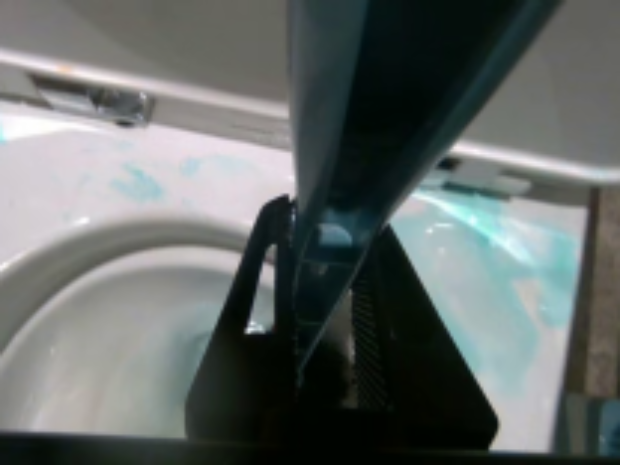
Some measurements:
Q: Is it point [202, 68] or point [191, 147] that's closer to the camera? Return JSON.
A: {"result": "point [202, 68]"}
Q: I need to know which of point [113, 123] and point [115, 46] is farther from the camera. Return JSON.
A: {"result": "point [113, 123]"}
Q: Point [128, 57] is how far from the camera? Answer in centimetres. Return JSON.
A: {"result_cm": 17.2}
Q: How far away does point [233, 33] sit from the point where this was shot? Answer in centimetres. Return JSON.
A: {"result_cm": 15.1}
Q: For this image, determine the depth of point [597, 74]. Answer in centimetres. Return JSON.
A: {"result_cm": 15.7}
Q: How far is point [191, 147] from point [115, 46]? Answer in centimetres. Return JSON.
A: {"result_cm": 6.4}
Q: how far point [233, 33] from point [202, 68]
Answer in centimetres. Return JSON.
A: {"result_cm": 2.7}
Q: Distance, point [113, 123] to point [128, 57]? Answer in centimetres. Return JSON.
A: {"result_cm": 5.8}
